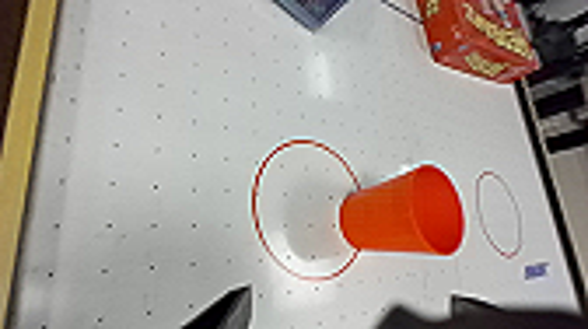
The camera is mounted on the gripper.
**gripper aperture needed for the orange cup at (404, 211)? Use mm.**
57 millimetres.

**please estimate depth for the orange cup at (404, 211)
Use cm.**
23.1 centimetres.

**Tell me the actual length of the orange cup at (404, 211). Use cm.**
10.0 centimetres.

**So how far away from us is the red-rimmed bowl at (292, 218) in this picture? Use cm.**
26.7 centimetres.

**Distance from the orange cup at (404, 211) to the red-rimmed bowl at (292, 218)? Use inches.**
3.5 inches.

